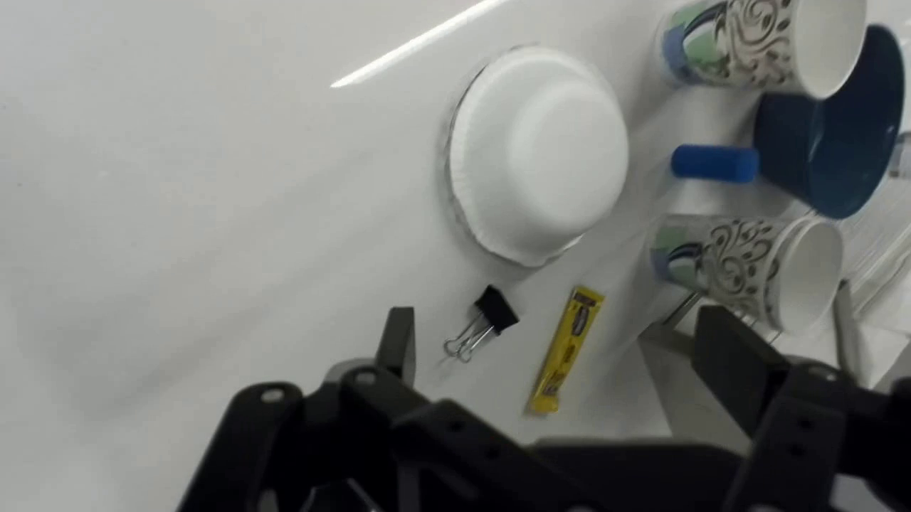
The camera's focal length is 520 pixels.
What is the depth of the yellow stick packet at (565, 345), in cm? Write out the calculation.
Real span: about 11.0 cm
Endpoints: (537, 413), (590, 289)
Apparent span = sqrt((590 - 537)^2 + (413 - 289)^2) = 135 px
Distance = focal length * real span / apparent span = 520 * 11.0 / 135 = 42.4 cm
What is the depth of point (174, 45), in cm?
24.2
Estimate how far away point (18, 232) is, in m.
0.23
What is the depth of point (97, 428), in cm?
26.2
